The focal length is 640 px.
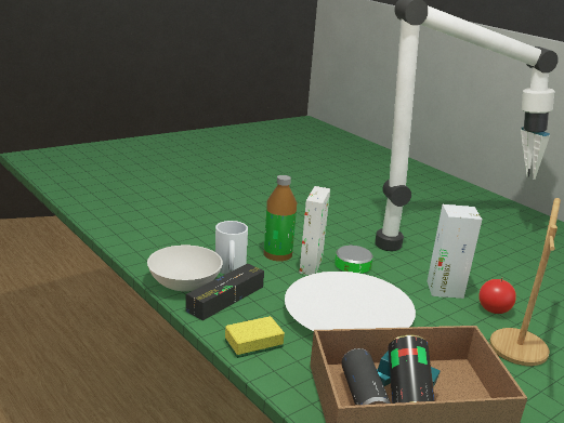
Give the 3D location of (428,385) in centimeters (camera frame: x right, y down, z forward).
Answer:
(22.4, 26.8, 95.6)

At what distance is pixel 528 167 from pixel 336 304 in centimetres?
67.0

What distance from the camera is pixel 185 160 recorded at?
2021 mm

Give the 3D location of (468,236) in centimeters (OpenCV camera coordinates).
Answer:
(38.4, 5.1, 130.0)

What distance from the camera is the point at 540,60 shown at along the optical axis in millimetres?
1466

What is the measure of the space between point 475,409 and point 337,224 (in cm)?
79.1

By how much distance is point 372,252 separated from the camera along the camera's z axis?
1533 millimetres

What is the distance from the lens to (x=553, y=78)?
1.757m

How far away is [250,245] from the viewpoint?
4.997ft

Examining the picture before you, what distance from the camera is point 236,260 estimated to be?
1.375 m

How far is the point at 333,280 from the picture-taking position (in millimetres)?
1362

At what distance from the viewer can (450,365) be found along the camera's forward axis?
3.707ft

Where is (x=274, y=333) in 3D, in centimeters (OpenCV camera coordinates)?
(-1.4, 21.8, 113.5)

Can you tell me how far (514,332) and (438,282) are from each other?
7.63 inches

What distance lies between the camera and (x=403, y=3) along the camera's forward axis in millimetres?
1331
